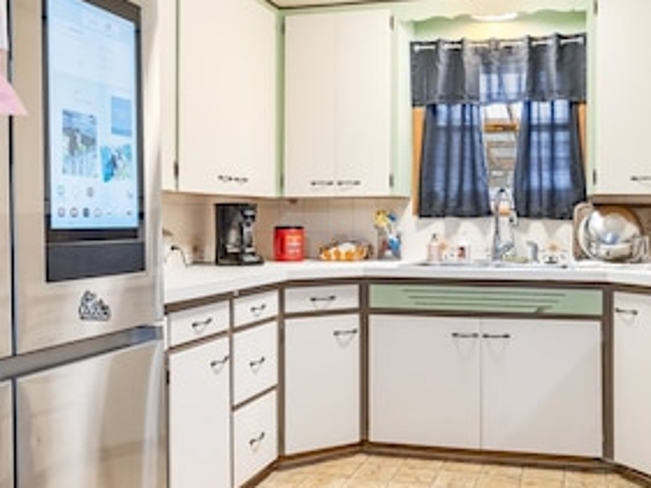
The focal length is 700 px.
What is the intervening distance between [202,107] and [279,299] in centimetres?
89

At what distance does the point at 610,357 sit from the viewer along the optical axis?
2857mm

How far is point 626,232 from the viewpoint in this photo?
3.30 meters

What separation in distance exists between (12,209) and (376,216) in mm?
2653

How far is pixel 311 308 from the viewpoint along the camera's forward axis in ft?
10.5

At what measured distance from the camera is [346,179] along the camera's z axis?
144 inches

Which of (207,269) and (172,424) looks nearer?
(172,424)

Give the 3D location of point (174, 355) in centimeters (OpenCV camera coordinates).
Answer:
(-48, 37, 243)

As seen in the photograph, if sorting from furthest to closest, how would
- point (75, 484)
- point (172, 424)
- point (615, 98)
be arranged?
1. point (615, 98)
2. point (172, 424)
3. point (75, 484)

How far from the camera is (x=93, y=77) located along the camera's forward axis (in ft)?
4.94

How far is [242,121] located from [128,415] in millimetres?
1997

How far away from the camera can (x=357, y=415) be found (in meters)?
3.30

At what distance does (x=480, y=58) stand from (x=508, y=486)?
211cm

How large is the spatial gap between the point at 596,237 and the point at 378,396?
1.33 m

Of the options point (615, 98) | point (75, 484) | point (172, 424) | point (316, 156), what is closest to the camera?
point (75, 484)

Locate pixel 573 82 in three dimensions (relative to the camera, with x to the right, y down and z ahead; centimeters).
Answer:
(127, -82, 337)

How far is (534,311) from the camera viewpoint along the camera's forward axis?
2963 mm

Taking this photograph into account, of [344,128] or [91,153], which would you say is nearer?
[91,153]

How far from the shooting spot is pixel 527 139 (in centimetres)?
350

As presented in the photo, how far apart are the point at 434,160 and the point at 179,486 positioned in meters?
2.06

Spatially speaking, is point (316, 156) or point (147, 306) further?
point (316, 156)

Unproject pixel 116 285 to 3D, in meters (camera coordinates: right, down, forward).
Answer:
(-0.43, 0.08, 1.55)

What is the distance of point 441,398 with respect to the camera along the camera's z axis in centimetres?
315
